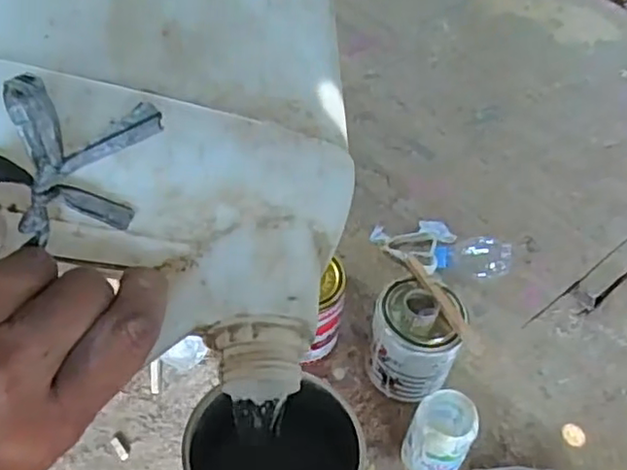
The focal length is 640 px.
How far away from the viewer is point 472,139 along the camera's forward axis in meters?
1.176

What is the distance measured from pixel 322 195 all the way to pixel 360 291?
67.0 cm

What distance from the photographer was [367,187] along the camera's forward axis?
42.25 inches

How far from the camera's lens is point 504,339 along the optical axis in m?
0.894

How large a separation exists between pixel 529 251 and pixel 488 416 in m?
0.296

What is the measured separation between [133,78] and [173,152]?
35mm

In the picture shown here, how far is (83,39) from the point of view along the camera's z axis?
24.7 cm

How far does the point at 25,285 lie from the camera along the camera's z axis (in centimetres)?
21.9

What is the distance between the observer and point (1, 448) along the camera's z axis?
19.1 centimetres

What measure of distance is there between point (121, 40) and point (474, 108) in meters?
1.074

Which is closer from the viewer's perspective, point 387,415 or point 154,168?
point 154,168

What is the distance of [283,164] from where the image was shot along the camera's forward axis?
10.30 inches

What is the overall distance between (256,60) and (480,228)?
2.639 feet

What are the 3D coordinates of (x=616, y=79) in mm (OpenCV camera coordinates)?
(602, -310, 1298)

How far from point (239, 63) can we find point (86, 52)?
68 millimetres

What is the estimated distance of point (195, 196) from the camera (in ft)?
0.822

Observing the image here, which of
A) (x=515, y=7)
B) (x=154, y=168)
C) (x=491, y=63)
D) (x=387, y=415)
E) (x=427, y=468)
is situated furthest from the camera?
(x=515, y=7)

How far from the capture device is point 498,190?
1069 mm

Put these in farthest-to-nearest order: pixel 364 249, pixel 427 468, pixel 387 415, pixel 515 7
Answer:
pixel 515 7 > pixel 364 249 > pixel 387 415 > pixel 427 468

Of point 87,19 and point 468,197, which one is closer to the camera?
point 87,19

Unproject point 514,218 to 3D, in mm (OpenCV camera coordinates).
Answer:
(321, -26, 1035)

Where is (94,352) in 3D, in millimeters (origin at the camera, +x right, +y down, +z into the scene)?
(-76, 41, 216)
